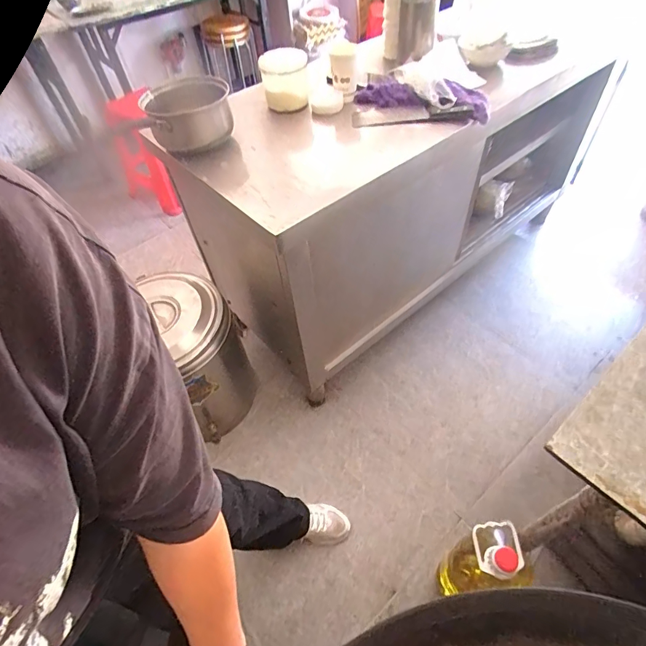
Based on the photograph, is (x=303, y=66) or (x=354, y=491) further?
(x=354, y=491)

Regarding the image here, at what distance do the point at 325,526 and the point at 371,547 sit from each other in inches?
5.63

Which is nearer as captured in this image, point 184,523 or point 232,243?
point 184,523

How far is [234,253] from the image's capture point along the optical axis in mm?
1090

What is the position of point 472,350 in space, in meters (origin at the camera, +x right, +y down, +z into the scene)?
(0.535, 0.100, 1.446)

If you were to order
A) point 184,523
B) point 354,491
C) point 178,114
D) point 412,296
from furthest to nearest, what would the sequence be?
point 412,296
point 354,491
point 178,114
point 184,523

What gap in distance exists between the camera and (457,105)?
3.019 feet

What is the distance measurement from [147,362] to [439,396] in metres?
1.24

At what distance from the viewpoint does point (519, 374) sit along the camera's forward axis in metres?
1.37

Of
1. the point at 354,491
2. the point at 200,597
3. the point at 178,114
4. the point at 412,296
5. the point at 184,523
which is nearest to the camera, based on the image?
the point at 184,523

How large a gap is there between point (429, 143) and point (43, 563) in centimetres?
91.8

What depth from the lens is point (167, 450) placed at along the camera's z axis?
0.28m

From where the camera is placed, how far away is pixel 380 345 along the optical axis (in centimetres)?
144.8

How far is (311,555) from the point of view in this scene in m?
1.07

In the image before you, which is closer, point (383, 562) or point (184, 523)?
point (184, 523)

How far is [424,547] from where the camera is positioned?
42.77 inches

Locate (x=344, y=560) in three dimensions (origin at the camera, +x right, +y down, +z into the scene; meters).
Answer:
(0.058, 0.630, 1.072)

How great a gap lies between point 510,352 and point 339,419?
0.67 metres

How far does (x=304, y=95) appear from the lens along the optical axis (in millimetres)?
1039

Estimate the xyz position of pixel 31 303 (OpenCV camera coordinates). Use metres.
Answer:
(-0.122, -0.008, 0.169)

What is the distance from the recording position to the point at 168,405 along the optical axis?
0.28 metres

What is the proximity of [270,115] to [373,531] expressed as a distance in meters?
1.18

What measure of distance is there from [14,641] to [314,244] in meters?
0.72
